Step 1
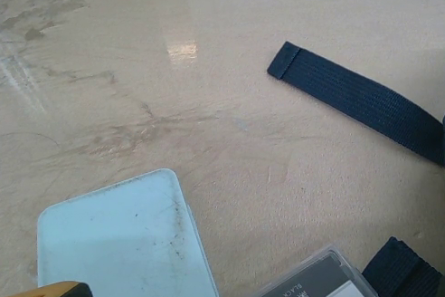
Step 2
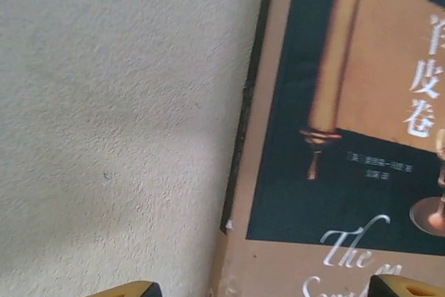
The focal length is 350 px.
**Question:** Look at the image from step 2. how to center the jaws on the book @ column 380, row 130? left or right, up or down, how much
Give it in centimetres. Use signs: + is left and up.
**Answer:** (-4.6, 2.4)

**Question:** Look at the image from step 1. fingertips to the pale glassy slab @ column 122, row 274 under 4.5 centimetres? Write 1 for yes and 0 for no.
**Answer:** 0

